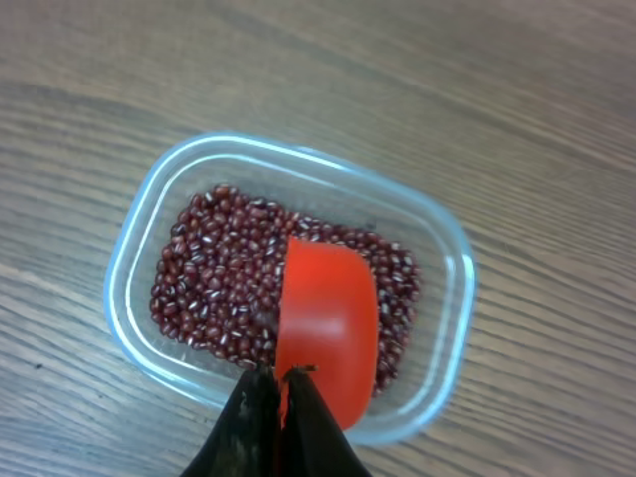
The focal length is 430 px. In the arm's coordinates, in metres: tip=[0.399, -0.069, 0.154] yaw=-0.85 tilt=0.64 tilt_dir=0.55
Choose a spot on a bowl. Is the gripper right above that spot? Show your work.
Bowl: pixel (325, 187)
Where the gripper would land: (257, 355)
Gap right in the picture: about 0.029 m
Gap up in the picture: about 0.080 m
Picture right, in the arm's axes = (cos(yaw), sin(yaw)) = (cos(-0.85), sin(-0.85)) = (0.660, -0.751)
Picture up, in the arm's axes = (-sin(yaw), cos(yaw)) = (0.751, 0.660)
Move = gap right * picture right + gap up * picture up = 0.029 * (0.660, -0.751) + 0.080 * (0.751, 0.660) = (0.079, 0.031) m
Goal = tip + move = (0.399, -0.069) + (0.079, 0.031) = (0.478, -0.038) m
Length of the move = sqrt(0.079^2 + 0.031^2) = 0.085 m
Lined up (within 0.02 m)? 0.085 >= 0.02, so no
